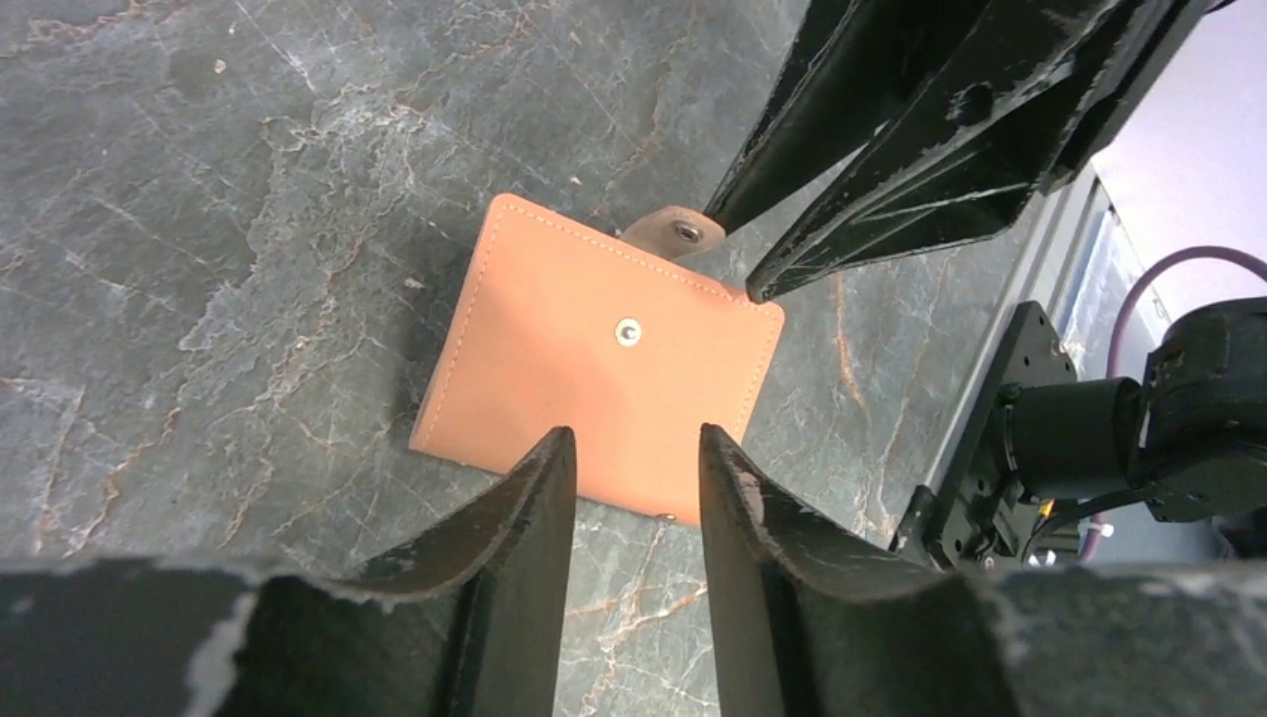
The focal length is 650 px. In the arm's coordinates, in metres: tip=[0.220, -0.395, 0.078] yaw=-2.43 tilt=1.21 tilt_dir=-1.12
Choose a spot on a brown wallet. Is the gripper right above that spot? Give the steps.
Brown wallet: pixel (604, 344)
Going straight down, the gripper lands at: (519, 464)
Offset right in the image ≈ 0.013 m
Offset up in the image ≈ 0.034 m
Image right, in the arm's axes = (cos(yaw), sin(yaw)) = (cos(-2.43), sin(-2.43)) = (-0.757, -0.653)
Image up, in the arm's axes = (-sin(yaw), cos(yaw)) = (0.653, -0.757)
Move = offset right × image right + offset up × image up = 0.013 × (-0.757, -0.653) + 0.034 × (0.653, -0.757) = (0.012, -0.034) m
New position = tip + move = (0.220, -0.395) + (0.012, -0.034) = (0.232, -0.429) m
Distance to move = √(0.012² + (-0.034)²) = 0.036 m
Lined up (within 0.02 m)? 0.036 ≥ 0.02, so no
